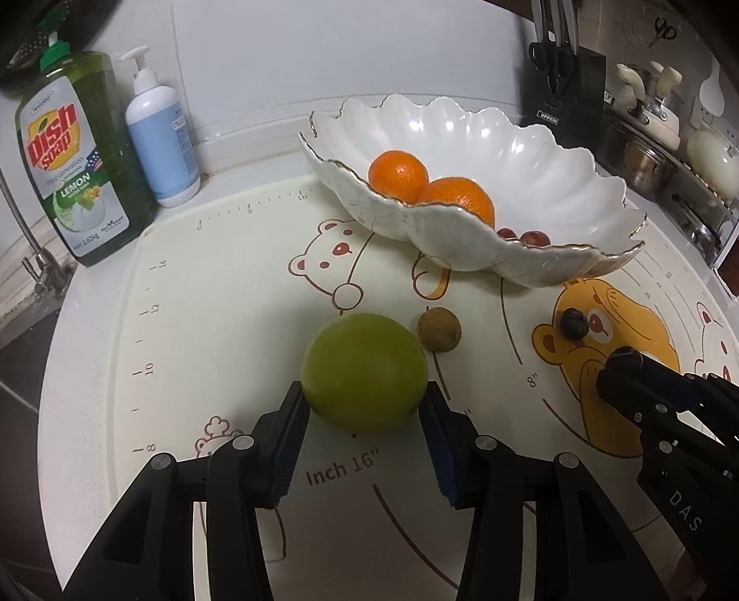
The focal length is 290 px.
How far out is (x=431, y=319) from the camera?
0.458 feet

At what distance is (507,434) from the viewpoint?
11.9 cm

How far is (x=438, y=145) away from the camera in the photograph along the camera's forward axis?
0.936 feet

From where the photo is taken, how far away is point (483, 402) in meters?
0.131

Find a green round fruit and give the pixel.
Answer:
(364,371)

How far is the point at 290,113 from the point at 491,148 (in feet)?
0.796

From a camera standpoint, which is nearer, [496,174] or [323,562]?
[323,562]

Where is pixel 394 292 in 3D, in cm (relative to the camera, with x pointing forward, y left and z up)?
(17.5, -1.5, 0.5)

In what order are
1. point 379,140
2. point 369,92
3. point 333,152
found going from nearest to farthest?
point 333,152
point 379,140
point 369,92

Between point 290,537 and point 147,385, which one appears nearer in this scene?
point 290,537

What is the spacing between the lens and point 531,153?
26.3 centimetres

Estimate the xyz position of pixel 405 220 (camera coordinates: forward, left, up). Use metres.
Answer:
(0.134, -0.017, 0.038)

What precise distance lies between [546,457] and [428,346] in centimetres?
8.7

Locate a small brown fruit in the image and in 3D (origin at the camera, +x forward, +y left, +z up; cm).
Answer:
(439, 330), at (13.7, -3.4, -1.4)

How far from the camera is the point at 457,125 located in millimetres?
281

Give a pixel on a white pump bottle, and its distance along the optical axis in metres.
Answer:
[162,144], 0.197 metres

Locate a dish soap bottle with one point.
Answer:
[79,168]

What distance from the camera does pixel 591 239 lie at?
7.18 inches

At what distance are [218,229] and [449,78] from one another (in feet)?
1.250

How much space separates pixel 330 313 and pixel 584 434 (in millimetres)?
164

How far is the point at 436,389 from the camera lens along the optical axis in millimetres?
103
